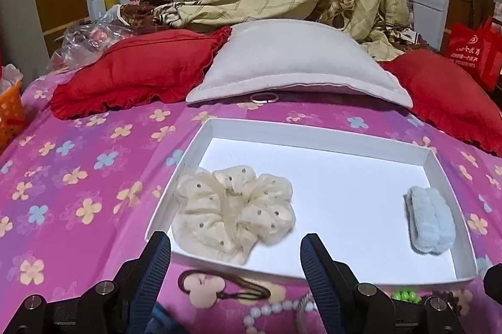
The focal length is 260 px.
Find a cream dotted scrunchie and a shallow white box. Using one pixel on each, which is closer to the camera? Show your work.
Cream dotted scrunchie: at (234, 210), depth ~ 23.9 cm
Shallow white box: at (322, 141), depth ~ 34.2 cm
Compare the depths: 23.9 < 34.2
Answer: cream dotted scrunchie
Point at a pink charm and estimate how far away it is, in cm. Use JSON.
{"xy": [202, 286], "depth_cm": 21.4}
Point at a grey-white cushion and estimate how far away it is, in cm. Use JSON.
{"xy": [293, 65], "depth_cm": 41.6}
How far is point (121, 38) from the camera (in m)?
0.742
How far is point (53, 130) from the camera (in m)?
0.435
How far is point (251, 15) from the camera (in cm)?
74.2
